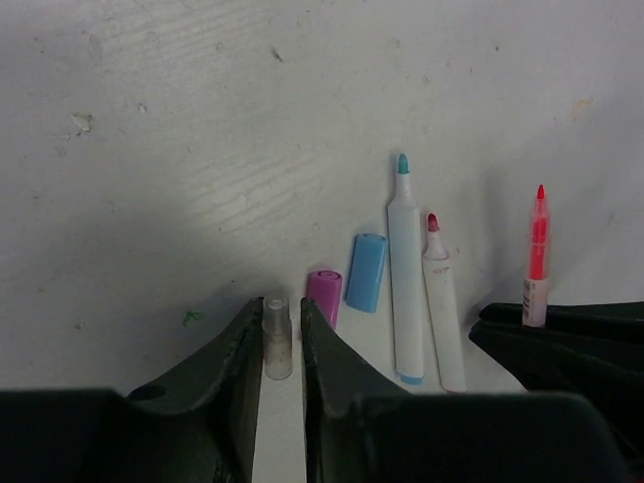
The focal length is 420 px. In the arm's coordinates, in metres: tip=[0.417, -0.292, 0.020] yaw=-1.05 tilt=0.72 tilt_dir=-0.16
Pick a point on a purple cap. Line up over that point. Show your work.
Purple cap: pixel (324, 295)
Going straight down, the gripper lands at: (284, 296)
Gap right in the picture ~ 0.017 m
Gap up in the picture ~ -0.003 m
Picture right, in the arm's axes = (cos(yaw), sin(yaw)) = (cos(-1.05), sin(-1.05)) = (0.498, -0.867)
Picture up, in the arm's axes = (-sin(yaw), cos(yaw)) = (0.867, 0.498)
Move = gap right * picture right + gap up * picture up = 0.017 * (0.498, -0.867) + (-0.003) * (0.867, 0.498) = (0.006, -0.016) m
New position = tip + move = (0.417, -0.292) + (0.006, -0.016) = (0.423, -0.308) m
Distance to move = sqrt(0.006**2 + (-0.016)**2) = 0.017 m
Lined up before moving (within 0.02 m)? 0.017 < 0.02, so yes
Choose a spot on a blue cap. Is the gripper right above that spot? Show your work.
Blue cap: pixel (367, 273)
Going straight down, the gripper lands at: (284, 296)
Gap right in the picture ~ 0.036 m
Gap up in the picture ~ 0.002 m
Picture right, in the arm's axes = (cos(yaw), sin(yaw)) = (cos(-1.05), sin(-1.05)) = (0.498, -0.867)
Picture up, in the arm's axes = (-sin(yaw), cos(yaw)) = (0.867, 0.498)
Move = gap right * picture right + gap up * picture up = 0.036 * (0.498, -0.867) + 0.002 * (0.867, 0.498) = (0.020, -0.030) m
New position = tip + move = (0.417, -0.292) + (0.020, -0.030) = (0.437, -0.322) m
Distance to move = sqrt(0.020**2 + (-0.030)**2) = 0.036 m
Lined up (within 0.02 m)? 0.036 >= 0.02, so no
